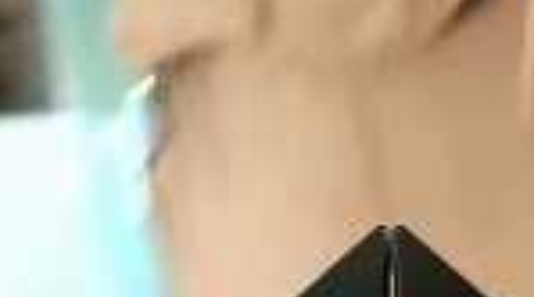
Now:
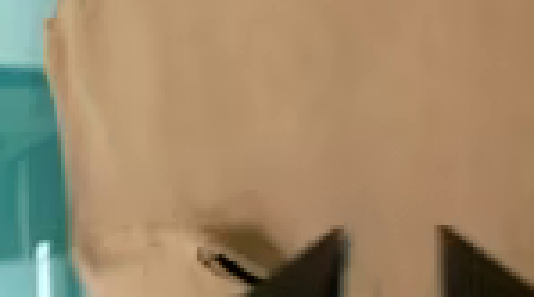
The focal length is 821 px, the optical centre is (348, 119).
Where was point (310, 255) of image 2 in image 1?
on the gripper
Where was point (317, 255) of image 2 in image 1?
on the gripper
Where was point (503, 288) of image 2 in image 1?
on the gripper
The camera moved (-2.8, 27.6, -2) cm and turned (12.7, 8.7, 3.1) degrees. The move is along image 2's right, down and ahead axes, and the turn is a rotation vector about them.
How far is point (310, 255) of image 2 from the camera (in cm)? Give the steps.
In image 1: it moves with the camera, so can't triangulate
Depth by eye ≈ 14.8 cm
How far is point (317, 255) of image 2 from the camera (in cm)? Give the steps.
In image 1: it moves with the camera, so can't triangulate
Depth by eye ≈ 15.2 cm
